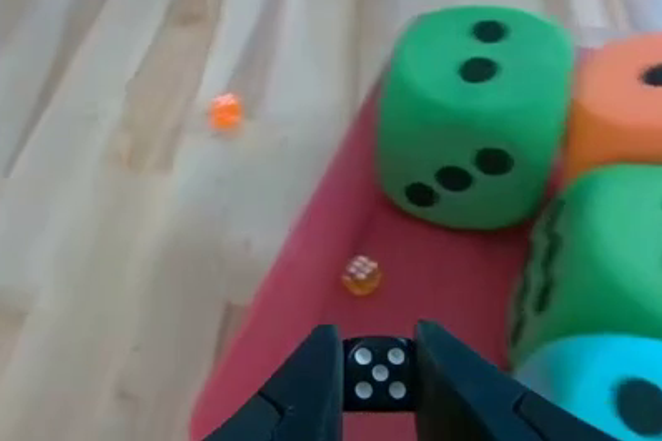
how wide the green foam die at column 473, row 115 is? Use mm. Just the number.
78
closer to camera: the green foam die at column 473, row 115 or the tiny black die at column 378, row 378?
tiny black die
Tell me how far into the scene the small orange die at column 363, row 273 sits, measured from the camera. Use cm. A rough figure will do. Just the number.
25
